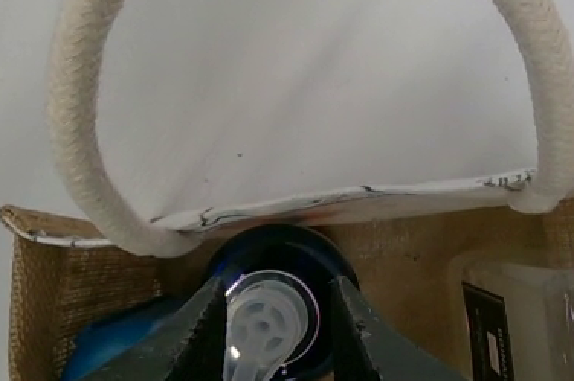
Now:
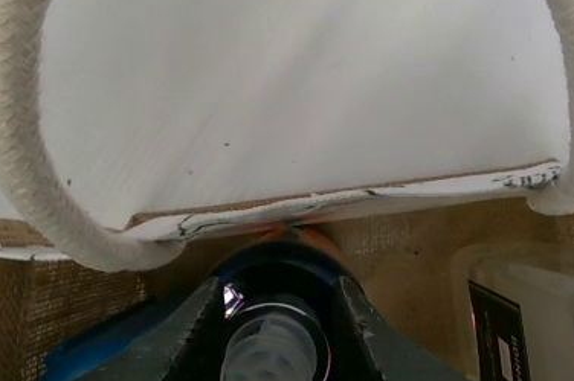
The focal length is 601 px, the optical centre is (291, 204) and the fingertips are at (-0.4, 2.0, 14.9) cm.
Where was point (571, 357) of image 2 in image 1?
[545, 339]
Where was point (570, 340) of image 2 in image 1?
[542, 323]
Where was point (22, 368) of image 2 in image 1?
[55, 346]
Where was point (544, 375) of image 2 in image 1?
[523, 358]
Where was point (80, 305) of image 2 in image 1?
[105, 296]
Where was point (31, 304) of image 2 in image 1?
[65, 289]
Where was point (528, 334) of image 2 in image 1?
[511, 323]
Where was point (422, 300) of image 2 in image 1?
[420, 303]
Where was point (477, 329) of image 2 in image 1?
[470, 328]
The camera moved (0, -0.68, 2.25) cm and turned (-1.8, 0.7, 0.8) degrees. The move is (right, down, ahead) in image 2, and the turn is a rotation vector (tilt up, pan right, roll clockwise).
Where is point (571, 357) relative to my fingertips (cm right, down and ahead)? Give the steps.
In image 1: (545, 339)
Lens distortion: small
Without the rotation = (545, 339) rotated by (1.8, -0.7, -0.8) degrees = (537, 315)
Disparity in y = 315 − 357 = -42 px
Pixels from centre = 315 − 204 = 111 px
Depth = (focal length × move down − pixels from centre × move ahead) ÷ disparity = (601 × (-0.68) − 111 × 2.25) ÷ (-42) = (-408.68 − 249.75) ÷ (-42) = -658.43 ÷ (-42) = 15.7 cm
Right of the camera = (x − centre x) × depth ÷ focal length = (571 − 291) × 15.7 ÷ 601 = 7.3 cm
Down from the camera = (y − centre y) × depth ÷ focal length = (357 − 204) × 15.7 ÷ 601 = 4.0 cm
Offset = (right, down, depth) − fingertips = (7.3, 4.0, 15.7) − (-0.4, 2.0, 14.9) = (7.7, 2.0, 0.8) cm
Is that point where the fingertips would close? no
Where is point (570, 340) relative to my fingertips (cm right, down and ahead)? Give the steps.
In image 1: (542, 323)
Lens distortion: small
Without the rotation = (542, 323) rotated by (1.8, -0.7, -0.8) degrees = (534, 300)
Disparity in y = 300 − 340 = -40 px
Pixels from centre = 300 − 204 = 96 px
Depth = (focal length × move down − pixels from centre × move ahead) ÷ disparity = (601 × (-0.68) − 96 × 2.25) ÷ (-40) = (-408.68 − 216) ÷ (-40) = -624.68 ÷ (-40) = 15.6 cm
Right of the camera = (x − centre x) × depth ÷ focal length = (570 − 291) × 15.6 ÷ 601 = 7.2 cm
Down from the camera = (y − centre y) × depth ÷ focal length = (340 − 204) × 15.6 ÷ 601 = 3.5 cm
Offset = (right, down, depth) − fingertips = (7.2, 3.5, 15.6) − (-0.4, 2.0, 14.9) = (7.6, 1.5, 0.7) cm
Is that point where the fingertips would close? no
